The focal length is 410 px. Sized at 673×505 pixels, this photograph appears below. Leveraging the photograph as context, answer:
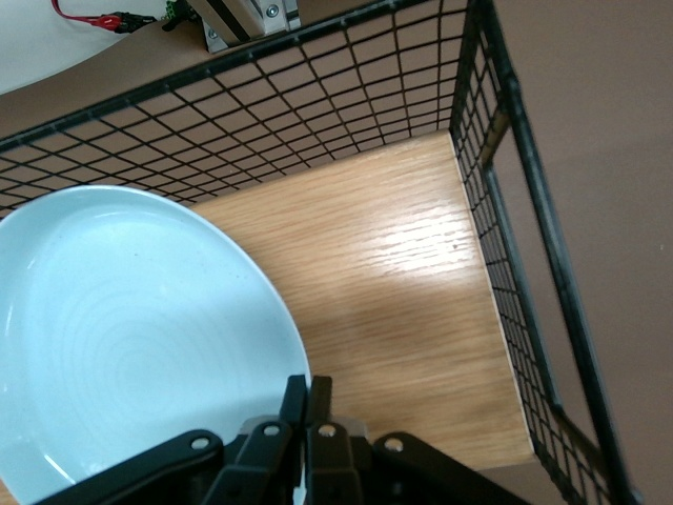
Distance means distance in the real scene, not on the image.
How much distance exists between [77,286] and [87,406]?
0.243 ft

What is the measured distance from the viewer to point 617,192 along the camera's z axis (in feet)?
1.037

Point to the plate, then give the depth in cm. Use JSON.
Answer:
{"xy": [126, 337], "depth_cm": 20.4}

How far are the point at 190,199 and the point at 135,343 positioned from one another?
171 mm

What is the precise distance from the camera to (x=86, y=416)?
0.234 meters

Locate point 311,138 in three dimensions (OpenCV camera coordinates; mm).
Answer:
(-25, -104, 366)

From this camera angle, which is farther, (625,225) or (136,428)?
(625,225)

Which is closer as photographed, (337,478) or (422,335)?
(337,478)

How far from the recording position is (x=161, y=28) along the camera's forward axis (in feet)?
1.271

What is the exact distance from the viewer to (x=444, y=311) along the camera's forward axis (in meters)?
0.234

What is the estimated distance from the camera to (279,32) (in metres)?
0.381

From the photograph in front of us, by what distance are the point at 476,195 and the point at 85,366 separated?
0.231 m

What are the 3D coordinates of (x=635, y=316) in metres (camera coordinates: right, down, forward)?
(0.228, 0.048, 0.311)

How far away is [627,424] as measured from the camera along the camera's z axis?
1.015 ft

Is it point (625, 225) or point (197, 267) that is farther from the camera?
point (625, 225)

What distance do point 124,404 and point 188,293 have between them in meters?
0.086

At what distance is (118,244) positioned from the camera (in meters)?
0.192

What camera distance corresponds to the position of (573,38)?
327 mm
